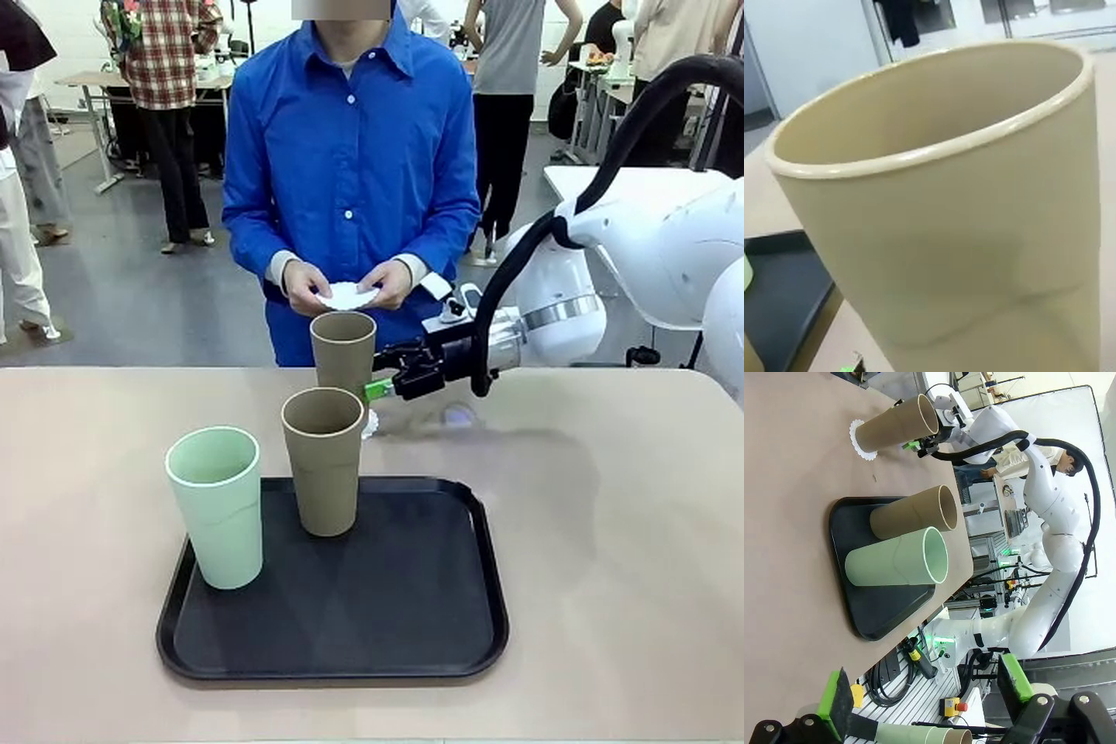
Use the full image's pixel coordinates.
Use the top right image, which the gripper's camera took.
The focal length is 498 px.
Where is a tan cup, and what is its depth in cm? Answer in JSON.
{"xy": [954, 268], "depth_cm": 10.1}
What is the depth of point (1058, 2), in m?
3.502
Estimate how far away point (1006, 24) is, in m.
3.650
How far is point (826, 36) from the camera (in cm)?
383.1
